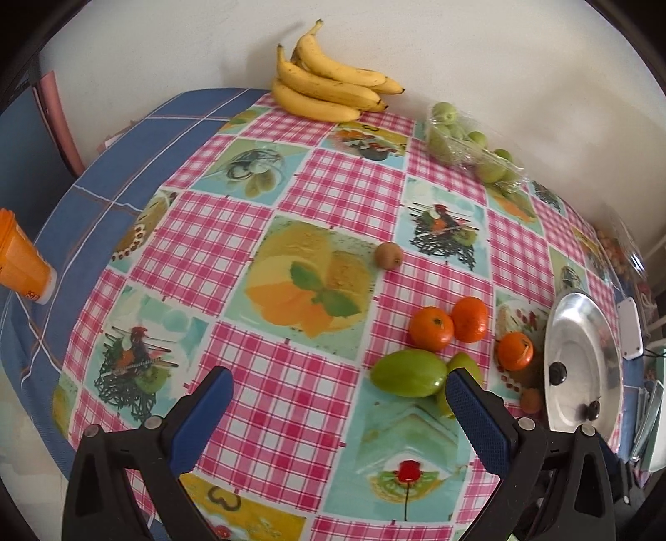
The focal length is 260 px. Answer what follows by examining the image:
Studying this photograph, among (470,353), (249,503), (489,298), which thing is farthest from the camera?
(489,298)

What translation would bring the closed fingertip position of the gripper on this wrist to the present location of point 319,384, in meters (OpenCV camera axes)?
(-0.013, 0.033, 0.052)

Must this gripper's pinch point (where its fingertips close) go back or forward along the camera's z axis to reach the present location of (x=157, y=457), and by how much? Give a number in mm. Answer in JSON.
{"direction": "back", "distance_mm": 84}

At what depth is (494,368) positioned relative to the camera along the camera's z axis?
203 mm

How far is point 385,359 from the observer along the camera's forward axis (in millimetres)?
174

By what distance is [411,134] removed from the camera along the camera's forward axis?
35.7cm

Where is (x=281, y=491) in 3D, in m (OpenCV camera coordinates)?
(-0.040, 0.144, 0.141)

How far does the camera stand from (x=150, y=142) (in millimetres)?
295

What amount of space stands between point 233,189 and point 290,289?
0.469ft

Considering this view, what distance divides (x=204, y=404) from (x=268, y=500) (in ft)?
0.416

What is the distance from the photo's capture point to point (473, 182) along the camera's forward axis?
1.038ft

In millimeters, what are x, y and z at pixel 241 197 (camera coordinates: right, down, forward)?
(-104, -103, 249)

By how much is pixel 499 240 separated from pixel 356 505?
323 mm

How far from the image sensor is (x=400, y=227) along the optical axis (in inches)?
10.13

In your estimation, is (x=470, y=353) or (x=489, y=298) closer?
(x=470, y=353)

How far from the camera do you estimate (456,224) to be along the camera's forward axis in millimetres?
273

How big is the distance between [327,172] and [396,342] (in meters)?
0.209

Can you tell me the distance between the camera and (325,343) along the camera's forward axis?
0.645ft

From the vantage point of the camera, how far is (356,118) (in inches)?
13.10

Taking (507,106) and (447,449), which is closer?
(447,449)

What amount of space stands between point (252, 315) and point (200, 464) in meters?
0.130

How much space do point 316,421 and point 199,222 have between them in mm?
220

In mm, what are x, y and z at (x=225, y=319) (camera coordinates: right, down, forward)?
(-91, 22, 194)

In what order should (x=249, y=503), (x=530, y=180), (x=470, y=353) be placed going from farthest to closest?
(x=530, y=180), (x=470, y=353), (x=249, y=503)

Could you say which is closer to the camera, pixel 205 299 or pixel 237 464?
pixel 237 464

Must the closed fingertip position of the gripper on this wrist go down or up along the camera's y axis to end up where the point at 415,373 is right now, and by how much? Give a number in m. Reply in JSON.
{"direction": "down", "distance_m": 0.020}

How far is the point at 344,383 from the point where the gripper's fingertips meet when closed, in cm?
6.4
